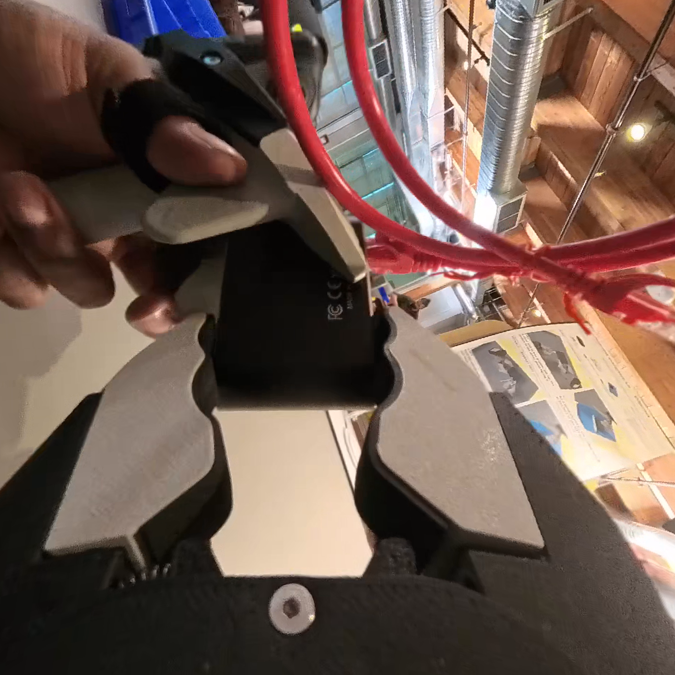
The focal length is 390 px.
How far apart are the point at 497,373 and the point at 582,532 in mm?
739

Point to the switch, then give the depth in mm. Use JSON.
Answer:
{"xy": [288, 357], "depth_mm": 115}

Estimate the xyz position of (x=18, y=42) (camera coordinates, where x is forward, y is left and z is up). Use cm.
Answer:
(11.5, 10.2, 9.4)

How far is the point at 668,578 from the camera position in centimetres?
460.2

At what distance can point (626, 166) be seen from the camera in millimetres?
3643

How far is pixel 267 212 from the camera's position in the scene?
122 mm

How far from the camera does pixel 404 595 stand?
52 mm

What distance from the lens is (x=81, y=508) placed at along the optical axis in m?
0.062

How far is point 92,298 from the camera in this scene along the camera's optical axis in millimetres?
149

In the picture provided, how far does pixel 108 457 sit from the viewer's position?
70 mm

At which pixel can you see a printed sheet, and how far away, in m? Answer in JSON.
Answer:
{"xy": [565, 398], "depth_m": 0.750}

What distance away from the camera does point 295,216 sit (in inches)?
5.01

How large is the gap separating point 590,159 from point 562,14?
3.799 feet

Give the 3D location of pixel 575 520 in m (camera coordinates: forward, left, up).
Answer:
(0.069, -0.038, -0.030)

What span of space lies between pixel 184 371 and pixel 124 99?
0.310 ft

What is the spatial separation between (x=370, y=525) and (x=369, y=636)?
0.096ft
